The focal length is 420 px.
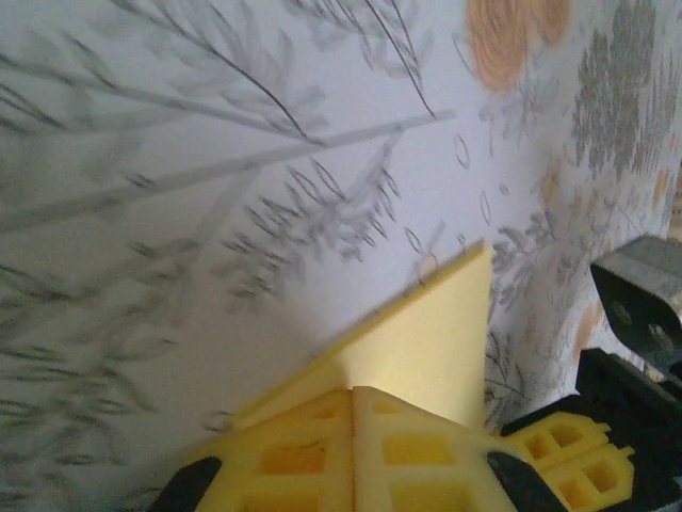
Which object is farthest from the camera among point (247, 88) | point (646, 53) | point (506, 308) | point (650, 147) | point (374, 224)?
point (650, 147)

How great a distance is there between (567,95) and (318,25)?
0.138 meters

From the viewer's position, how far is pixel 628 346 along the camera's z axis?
6.29 inches

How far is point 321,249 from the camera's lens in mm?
83

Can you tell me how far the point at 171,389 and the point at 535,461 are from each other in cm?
14.4

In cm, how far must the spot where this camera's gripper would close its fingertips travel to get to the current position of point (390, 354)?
1.9

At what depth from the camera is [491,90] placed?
0.122 meters

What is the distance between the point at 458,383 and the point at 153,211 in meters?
0.116

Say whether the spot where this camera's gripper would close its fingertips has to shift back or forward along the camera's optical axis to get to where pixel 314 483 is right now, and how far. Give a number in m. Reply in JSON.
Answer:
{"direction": "back", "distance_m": 0.036}

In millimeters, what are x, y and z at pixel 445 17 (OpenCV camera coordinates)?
(24, -58, 99)

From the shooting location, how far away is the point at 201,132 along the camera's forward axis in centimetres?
6.1

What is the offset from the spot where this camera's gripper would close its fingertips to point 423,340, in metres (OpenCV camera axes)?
(0.021, -0.011, 0.024)

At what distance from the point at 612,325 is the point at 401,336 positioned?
0.107m

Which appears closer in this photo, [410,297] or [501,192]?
[410,297]

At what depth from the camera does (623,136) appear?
0.831ft

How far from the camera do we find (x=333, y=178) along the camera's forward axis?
0.082 metres

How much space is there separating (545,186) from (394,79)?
4.17 inches

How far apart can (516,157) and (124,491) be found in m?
0.141

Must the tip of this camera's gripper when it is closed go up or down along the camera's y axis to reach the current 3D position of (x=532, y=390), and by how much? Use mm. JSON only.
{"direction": "down", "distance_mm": 32}

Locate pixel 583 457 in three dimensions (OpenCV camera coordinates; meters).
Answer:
(0.086, 0.072, 0.148)

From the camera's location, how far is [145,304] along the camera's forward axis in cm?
5.9

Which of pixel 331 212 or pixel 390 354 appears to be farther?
pixel 390 354

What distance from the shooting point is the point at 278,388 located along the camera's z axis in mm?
81

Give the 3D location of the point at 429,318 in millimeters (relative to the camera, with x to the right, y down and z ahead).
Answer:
(24, 17, 118)

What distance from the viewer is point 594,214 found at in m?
0.233

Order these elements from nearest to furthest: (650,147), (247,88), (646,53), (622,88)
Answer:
(247,88) → (622,88) → (646,53) → (650,147)

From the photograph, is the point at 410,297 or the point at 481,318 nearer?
the point at 410,297
